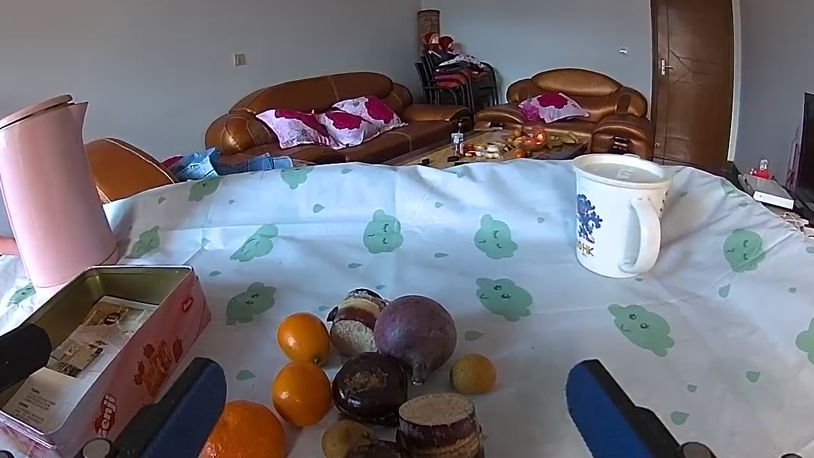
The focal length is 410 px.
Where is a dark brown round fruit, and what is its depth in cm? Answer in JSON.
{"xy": [373, 382], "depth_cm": 22.4}
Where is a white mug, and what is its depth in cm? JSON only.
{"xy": [623, 190], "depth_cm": 30.3}
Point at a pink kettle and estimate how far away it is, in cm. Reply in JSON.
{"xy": [62, 233], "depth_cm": 37.5}
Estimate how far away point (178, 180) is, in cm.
140.3
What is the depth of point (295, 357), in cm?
26.2
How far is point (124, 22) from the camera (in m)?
1.911
